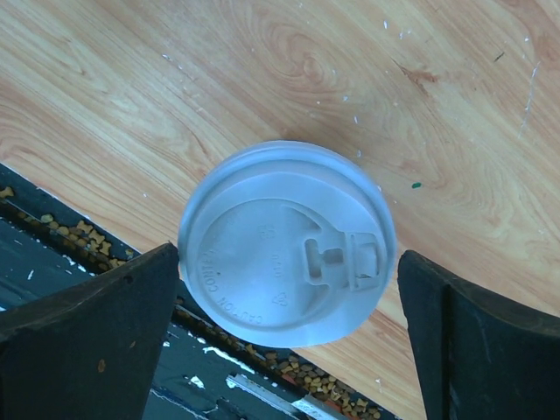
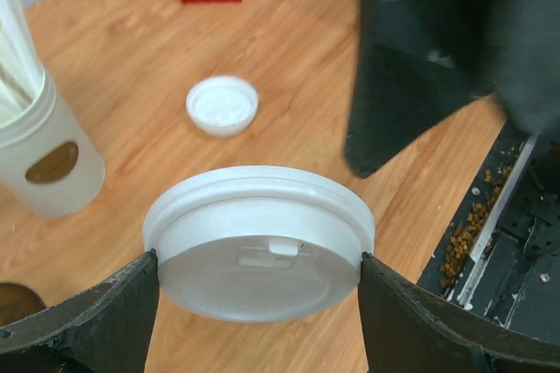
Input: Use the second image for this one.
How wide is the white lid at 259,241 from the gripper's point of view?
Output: about 80 millimeters
